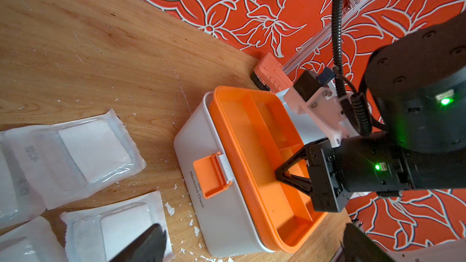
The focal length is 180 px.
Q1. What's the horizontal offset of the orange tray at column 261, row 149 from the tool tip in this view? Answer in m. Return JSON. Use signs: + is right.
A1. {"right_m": 0.012}

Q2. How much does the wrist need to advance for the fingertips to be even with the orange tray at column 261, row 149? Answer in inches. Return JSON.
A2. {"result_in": 7.8}

